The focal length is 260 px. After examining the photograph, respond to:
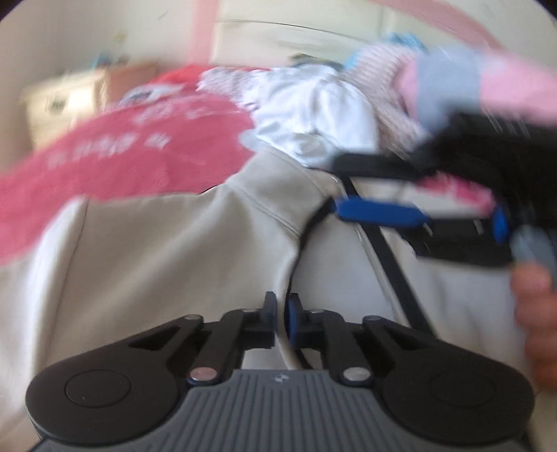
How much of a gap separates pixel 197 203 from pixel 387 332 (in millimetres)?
157

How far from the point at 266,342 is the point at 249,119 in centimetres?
41.0

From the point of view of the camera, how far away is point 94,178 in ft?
0.761

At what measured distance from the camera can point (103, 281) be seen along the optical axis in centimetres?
13.1

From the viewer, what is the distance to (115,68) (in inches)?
24.58

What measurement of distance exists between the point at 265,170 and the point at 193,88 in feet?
1.675

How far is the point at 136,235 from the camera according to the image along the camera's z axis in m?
0.155

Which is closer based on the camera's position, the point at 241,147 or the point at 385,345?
the point at 385,345

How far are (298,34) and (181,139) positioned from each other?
760 mm

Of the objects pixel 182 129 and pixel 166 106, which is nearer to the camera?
pixel 182 129

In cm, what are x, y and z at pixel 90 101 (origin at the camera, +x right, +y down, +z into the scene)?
(-66.7, -47.9, 63.9)

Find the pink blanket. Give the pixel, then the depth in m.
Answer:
(115, 156), 0.271 m

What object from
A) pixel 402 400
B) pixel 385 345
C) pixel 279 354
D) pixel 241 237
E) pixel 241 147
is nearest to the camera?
pixel 402 400

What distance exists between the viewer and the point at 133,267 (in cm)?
14.3

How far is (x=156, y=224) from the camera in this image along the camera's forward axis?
0.166 meters

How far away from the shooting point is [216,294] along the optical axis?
0.481 feet

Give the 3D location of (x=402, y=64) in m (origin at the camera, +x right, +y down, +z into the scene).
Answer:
(0.229, -0.326, 0.370)

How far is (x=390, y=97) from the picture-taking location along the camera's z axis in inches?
16.22
